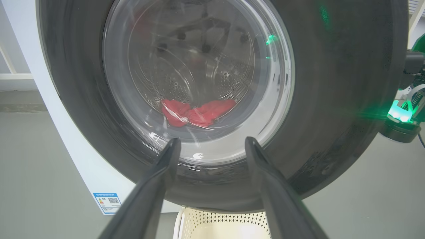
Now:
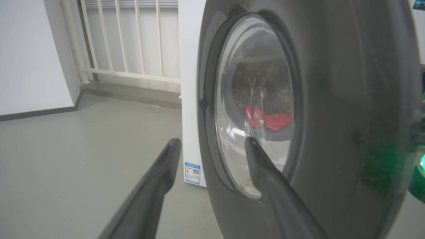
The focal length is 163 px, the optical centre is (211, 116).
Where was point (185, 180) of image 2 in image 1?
[104, 212]
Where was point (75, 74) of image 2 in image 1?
out of view
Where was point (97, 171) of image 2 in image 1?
out of view
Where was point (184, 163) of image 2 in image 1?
[93, 194]
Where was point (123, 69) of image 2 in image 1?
[5, 73]
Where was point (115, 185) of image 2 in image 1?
out of view
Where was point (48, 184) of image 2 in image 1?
out of view
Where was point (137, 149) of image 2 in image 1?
[37, 183]
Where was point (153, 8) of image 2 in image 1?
out of view
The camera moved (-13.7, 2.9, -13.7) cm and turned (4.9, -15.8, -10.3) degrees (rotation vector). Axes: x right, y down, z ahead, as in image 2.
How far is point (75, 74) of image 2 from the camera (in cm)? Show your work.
Match in image 1: out of view, so can't triangulate
Depth ≈ 125.8 cm
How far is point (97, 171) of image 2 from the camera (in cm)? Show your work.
Match in image 1: out of view, so can't triangulate
Depth ≈ 74.4 cm
